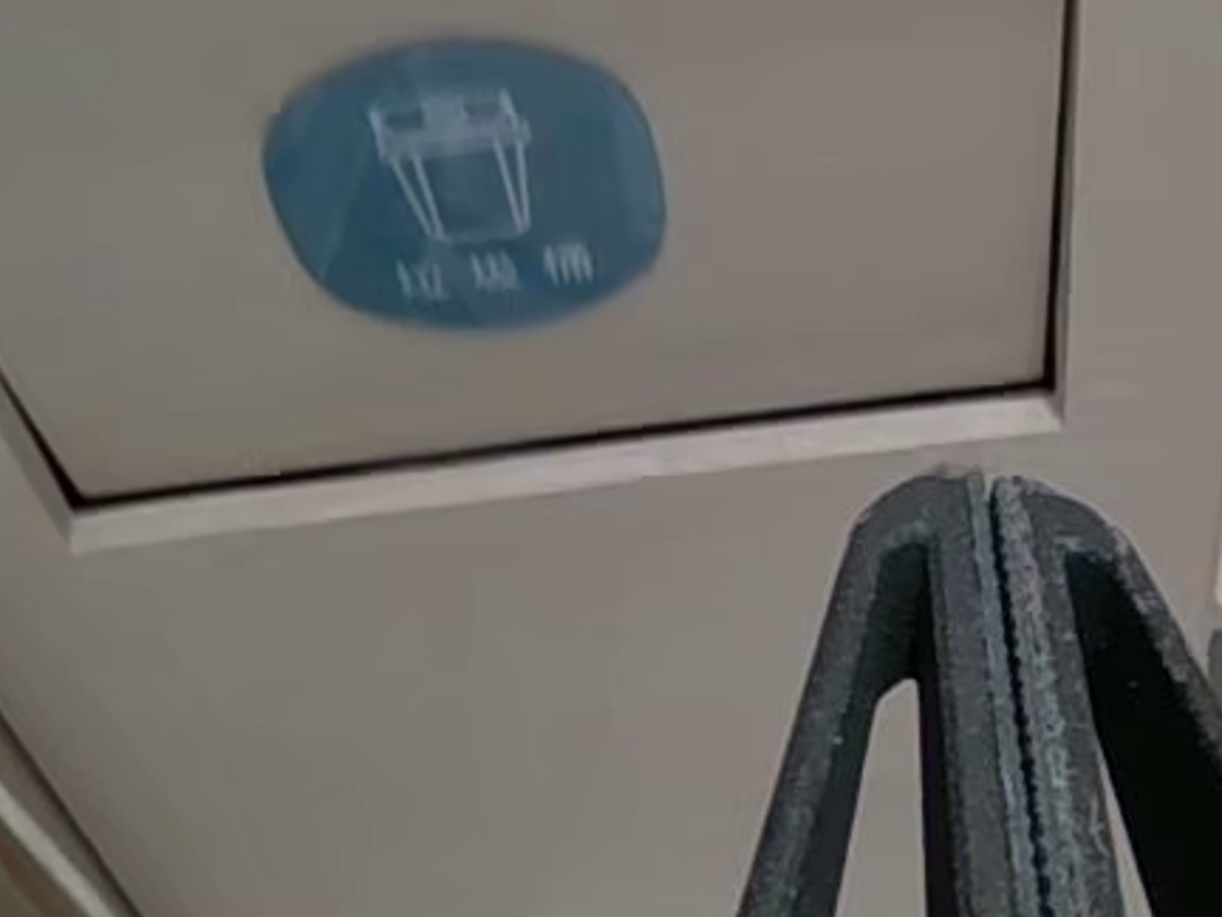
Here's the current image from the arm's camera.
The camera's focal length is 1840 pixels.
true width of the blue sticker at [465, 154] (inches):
3.9
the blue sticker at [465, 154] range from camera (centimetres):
45.5
